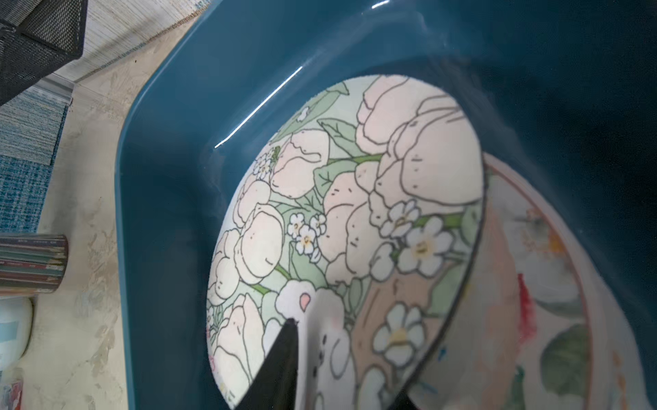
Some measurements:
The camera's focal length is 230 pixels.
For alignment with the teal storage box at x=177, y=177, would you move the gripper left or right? left
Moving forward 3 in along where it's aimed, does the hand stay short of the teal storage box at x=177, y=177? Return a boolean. true
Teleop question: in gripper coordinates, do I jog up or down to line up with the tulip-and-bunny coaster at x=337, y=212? up
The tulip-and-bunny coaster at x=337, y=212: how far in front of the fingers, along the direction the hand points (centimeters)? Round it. 4 cm
